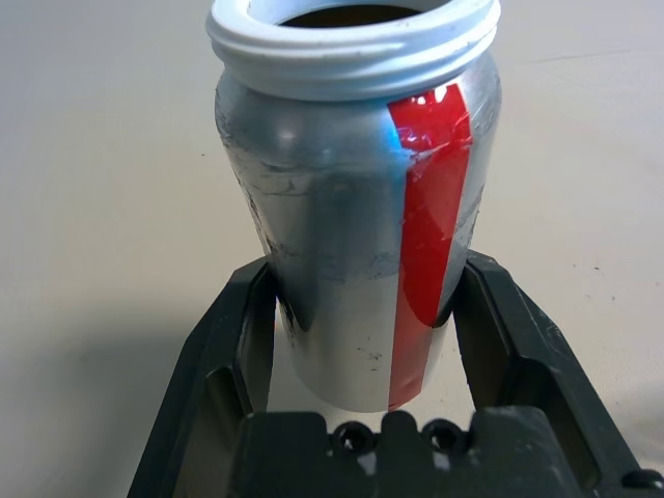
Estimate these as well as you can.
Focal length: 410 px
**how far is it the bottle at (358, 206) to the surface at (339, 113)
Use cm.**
approx. 1.6 cm

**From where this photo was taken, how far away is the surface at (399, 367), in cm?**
approx. 11.0 cm

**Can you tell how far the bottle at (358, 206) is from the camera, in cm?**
approx. 6.9 cm

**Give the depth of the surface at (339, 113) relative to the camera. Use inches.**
approx. 2.4 in

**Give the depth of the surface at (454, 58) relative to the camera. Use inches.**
approx. 2.4 in

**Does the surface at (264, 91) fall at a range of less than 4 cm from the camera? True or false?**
false

